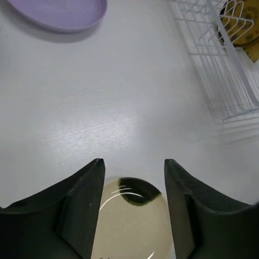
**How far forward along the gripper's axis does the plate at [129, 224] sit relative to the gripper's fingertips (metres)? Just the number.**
0.029

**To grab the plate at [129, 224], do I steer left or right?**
left

